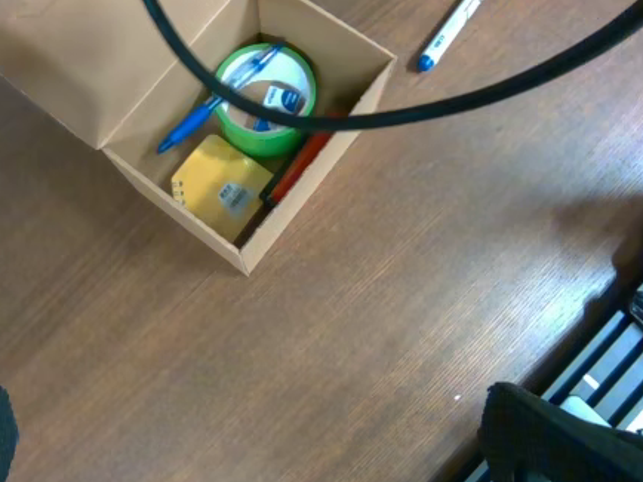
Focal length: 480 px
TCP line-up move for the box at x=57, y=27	Left 6.1 inches and up 2.2 inches.
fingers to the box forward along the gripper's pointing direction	13.4 inches.
